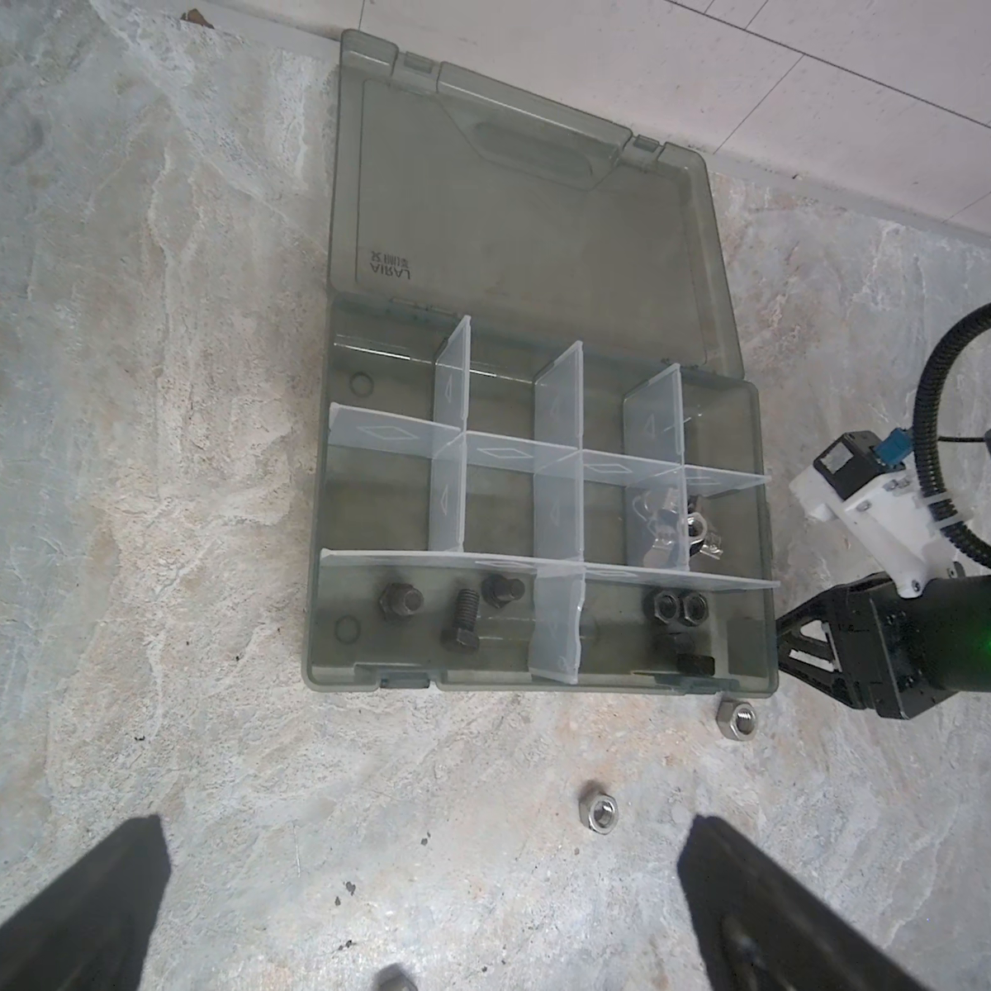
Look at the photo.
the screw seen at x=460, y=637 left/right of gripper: right
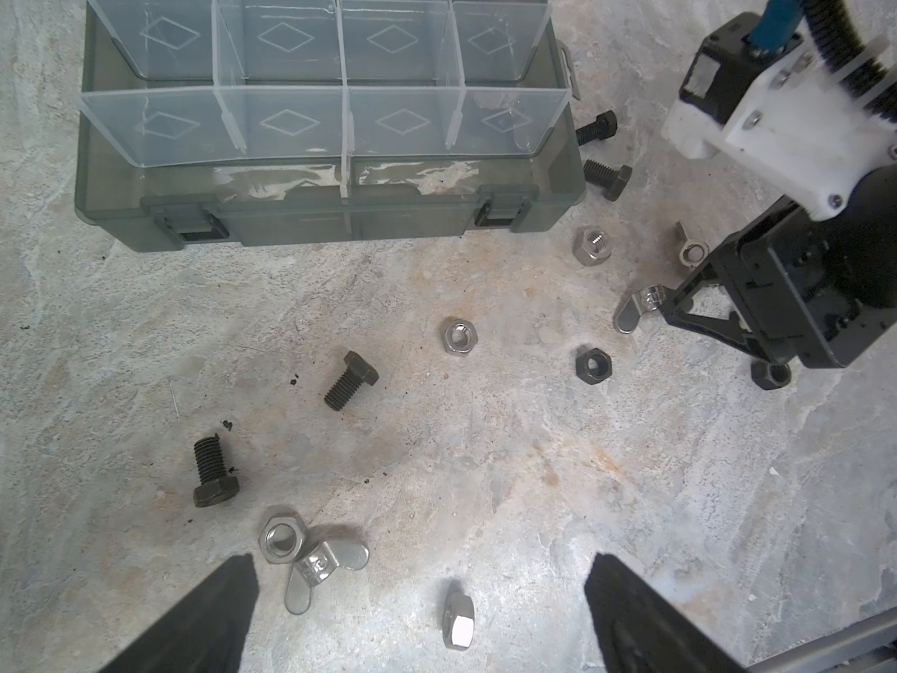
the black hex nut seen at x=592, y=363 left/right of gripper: right
